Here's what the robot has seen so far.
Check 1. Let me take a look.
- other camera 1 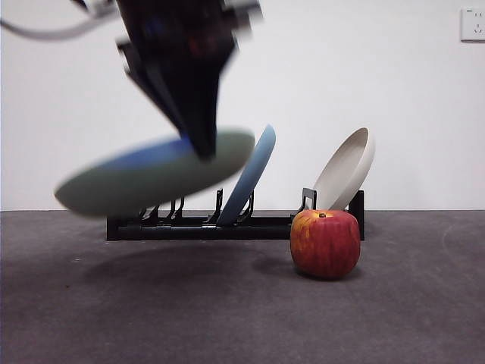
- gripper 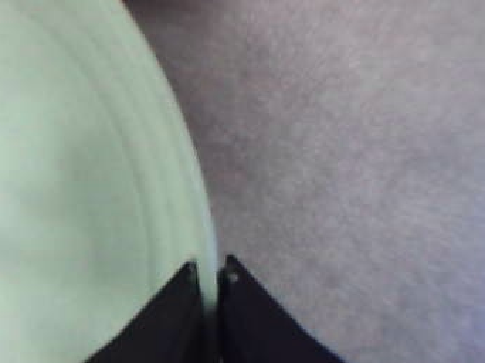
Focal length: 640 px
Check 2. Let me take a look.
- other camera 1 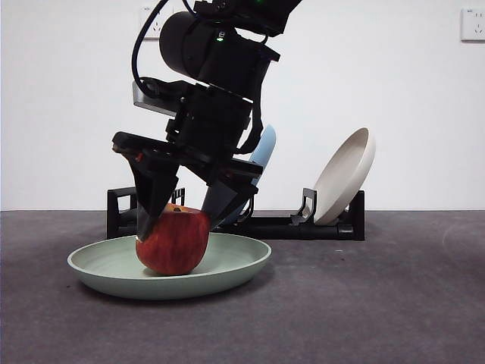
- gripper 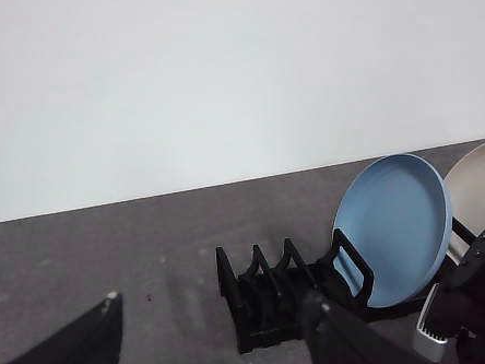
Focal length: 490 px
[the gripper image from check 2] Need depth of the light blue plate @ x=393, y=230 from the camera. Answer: Around 660 mm.
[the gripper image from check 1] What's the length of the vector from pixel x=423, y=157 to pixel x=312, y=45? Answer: About 61 mm.
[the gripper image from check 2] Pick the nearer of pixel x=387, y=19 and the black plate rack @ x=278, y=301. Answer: The black plate rack @ x=278, y=301 is nearer the lens.
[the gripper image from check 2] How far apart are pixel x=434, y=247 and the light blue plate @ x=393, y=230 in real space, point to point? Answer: I get 75 mm.
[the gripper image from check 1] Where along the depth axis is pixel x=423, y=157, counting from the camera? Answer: Looks like 250 mm.
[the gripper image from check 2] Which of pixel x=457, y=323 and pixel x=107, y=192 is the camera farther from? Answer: Pixel x=107, y=192 is deeper.
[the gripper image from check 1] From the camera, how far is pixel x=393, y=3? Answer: That's 250 mm.
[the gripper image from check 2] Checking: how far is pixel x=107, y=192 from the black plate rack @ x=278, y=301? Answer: They're about 426 mm apart.
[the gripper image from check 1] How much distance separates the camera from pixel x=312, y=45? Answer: Pixel x=312, y=45 sits about 255 mm away.
